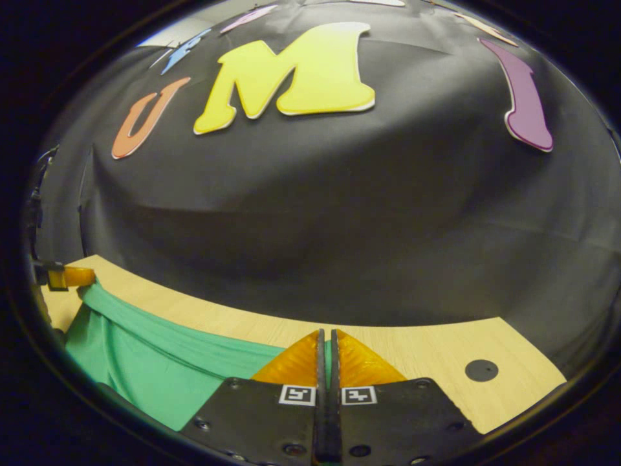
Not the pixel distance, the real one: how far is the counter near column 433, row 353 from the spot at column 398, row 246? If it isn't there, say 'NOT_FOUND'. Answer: Approximately 7.5 inches.
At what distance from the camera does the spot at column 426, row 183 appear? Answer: Approximately 9.4 inches.
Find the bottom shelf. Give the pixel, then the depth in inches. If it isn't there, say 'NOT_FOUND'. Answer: NOT_FOUND
